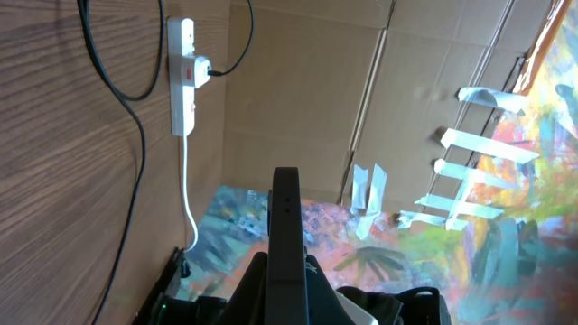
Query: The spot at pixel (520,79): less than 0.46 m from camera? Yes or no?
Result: No.
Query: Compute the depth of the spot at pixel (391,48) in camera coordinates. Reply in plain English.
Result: From the viewpoint of this photo, the spot at pixel (391,48) is 0.852 m away.
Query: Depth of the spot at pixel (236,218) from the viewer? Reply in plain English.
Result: From the lens, the spot at pixel (236,218) is about 1.152 m away.
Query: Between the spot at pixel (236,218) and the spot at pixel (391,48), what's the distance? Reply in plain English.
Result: Measured in 3D, the distance from the spot at pixel (236,218) to the spot at pixel (391,48) is 0.809 m.
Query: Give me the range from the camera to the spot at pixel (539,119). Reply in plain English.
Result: The depth of the spot at pixel (539,119) is 0.921 m.
